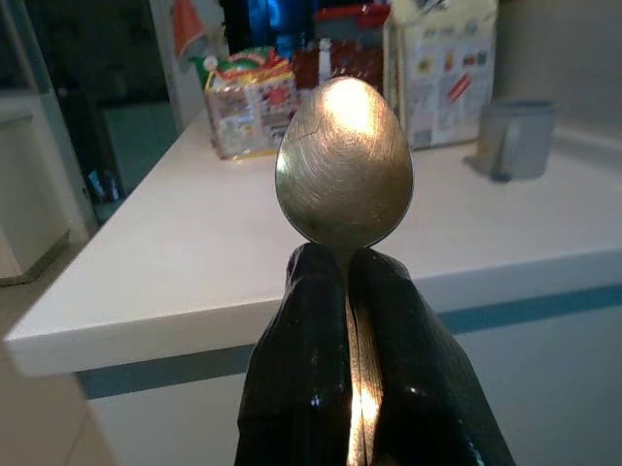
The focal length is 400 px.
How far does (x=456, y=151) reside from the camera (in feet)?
1.874

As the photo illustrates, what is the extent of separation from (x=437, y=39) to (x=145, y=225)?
443 mm

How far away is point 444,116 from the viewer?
0.578 meters

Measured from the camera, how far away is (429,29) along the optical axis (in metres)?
0.529

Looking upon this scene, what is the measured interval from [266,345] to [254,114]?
1.942ft

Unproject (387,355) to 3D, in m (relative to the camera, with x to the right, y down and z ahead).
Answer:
(0.012, 0.020, 0.063)

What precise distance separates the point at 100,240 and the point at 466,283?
1.098 feet

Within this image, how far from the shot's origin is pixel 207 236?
1.219ft

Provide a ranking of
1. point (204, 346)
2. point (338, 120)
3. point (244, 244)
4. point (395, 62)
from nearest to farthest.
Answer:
point (338, 120)
point (204, 346)
point (244, 244)
point (395, 62)

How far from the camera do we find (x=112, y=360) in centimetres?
26.1

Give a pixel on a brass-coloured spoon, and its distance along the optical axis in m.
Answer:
(343,163), 0.112 m

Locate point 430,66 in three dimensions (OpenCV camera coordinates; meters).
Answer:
(0.161, -0.229, 0.547)

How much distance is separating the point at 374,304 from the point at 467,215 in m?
0.325

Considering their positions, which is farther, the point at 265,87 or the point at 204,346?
the point at 265,87

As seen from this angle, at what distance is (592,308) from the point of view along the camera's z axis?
335 millimetres

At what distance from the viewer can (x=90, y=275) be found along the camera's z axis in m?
0.321

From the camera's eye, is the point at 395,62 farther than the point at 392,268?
Yes

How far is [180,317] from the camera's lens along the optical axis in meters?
0.259
